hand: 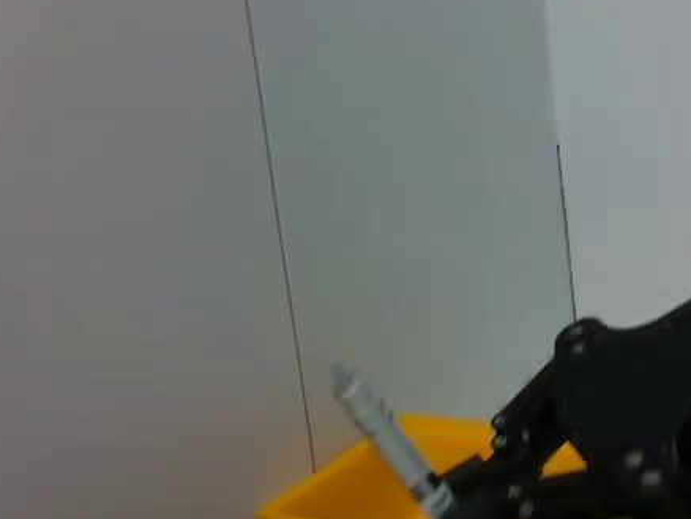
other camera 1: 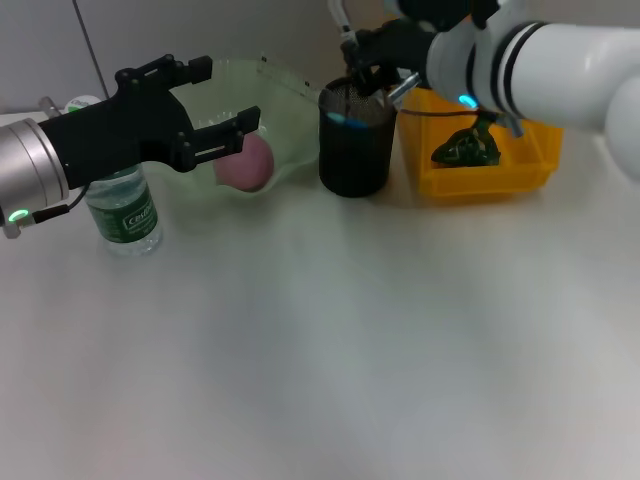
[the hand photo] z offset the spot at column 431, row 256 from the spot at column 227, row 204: 173 millimeters
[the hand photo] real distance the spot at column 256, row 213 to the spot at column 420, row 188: 171 millimeters
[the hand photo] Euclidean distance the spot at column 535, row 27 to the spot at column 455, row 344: 281 millimeters
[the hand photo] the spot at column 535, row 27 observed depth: 769 millimeters
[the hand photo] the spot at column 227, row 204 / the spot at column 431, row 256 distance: 207 millimeters
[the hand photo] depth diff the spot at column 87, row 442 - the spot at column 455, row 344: -273 millimeters
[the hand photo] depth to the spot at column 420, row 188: 613 millimeters
